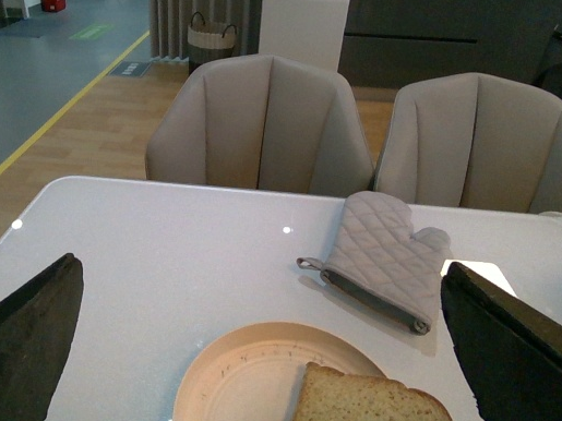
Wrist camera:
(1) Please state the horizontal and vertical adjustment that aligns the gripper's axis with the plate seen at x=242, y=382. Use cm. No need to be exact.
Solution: Right: 2 cm / down: 34 cm.
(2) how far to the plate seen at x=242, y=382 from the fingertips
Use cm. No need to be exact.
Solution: Roughly 40 cm.
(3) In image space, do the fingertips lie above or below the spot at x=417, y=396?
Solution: Above.
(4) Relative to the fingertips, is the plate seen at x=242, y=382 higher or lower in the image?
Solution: Lower.
